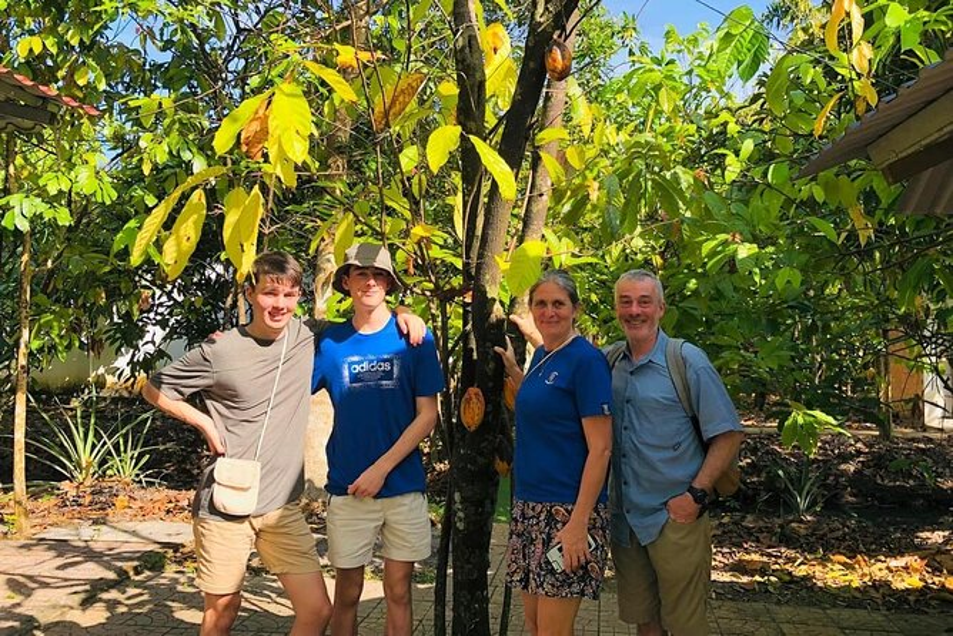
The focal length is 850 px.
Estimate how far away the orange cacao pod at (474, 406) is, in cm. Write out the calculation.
Edge pixels: (475, 386), (469, 431)
True size: about 15.1 cm
Size in pixels = sqrt((475 - 469)^2 + (431 - 386)^2) = 45 px
Distance = focal length * true size / size in pixels = 850 * 15.1 / 45 = 285.2 cm
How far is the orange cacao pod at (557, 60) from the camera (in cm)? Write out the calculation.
Edge pixels: (558, 40), (558, 81)
True size: about 12.2 cm
Size in pixels = 81 - 40 = 41 px
Distance = focal length * true size / size in pixels = 850 * 12.2 / 41 = 252.9 cm
